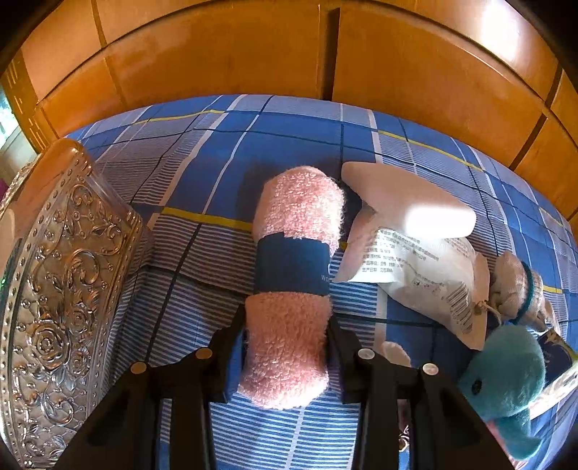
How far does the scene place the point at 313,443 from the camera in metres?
0.089

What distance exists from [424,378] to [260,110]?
28.3 cm

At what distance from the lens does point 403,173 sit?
13.2 cm

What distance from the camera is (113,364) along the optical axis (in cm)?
9.7

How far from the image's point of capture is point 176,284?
0.424 ft

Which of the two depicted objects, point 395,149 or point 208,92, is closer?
point 395,149

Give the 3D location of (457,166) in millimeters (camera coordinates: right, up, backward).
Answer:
(209, 104, -192)

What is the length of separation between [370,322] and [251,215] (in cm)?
10.6

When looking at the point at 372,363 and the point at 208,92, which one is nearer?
the point at 372,363

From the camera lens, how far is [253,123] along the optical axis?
21.0 centimetres

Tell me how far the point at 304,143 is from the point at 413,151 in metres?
0.124

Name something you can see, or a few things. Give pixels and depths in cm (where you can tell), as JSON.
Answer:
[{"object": "embossed silver lid", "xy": [65, 282]}, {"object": "dark band", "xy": [293, 264]}, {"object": "white packet", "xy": [408, 246], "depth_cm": 10.8}, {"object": "pink rolled towel", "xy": [293, 282], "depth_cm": 10.5}, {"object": "blue plaid cloth", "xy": [224, 174], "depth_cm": 17.3}, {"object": "teal plush", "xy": [506, 376]}]

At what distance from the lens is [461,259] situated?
103 mm

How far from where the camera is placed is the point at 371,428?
0.044m

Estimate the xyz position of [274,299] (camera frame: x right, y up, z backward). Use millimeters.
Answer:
(-4, -22, -102)

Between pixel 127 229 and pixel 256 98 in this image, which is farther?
pixel 256 98

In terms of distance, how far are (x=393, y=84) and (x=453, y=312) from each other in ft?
0.968

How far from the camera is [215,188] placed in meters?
0.165
